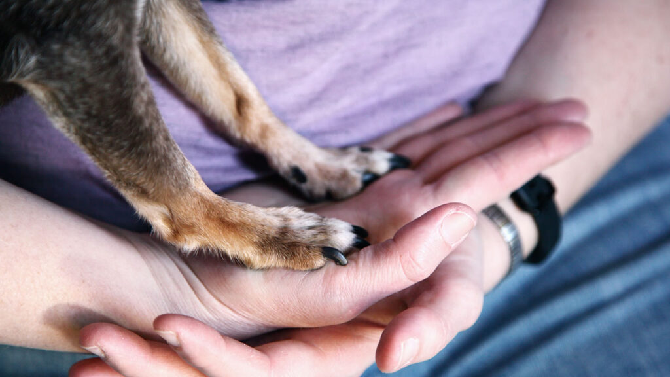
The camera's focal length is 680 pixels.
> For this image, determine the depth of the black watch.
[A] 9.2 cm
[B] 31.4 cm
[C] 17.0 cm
[B]
